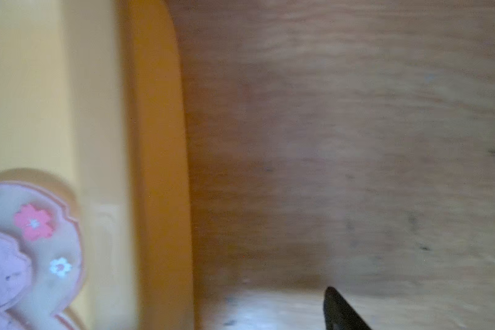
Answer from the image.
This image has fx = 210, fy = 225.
In which lateral direction, left or right, does the pink blossom-shaped coaster @ (17, 254) sit relative to the gripper? Answer: left
